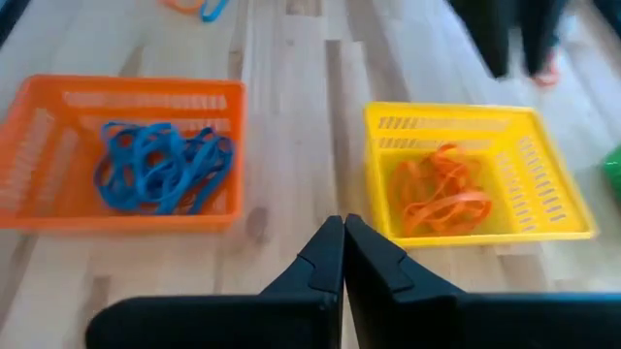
depth of the point at (44, 48) relative to the point at (68, 118), how much more
2.4 in
depth of the point at (451, 165)
10.7 in
how much deeper in the frame is the point at (196, 85) than the point at (505, 28)
2.8 in
Check the photo: how much farther is the point at (438, 20) than the point at (260, 142)?
4.6 in
How far from the point at (68, 118) is the point at (260, 142)?
5.9 in
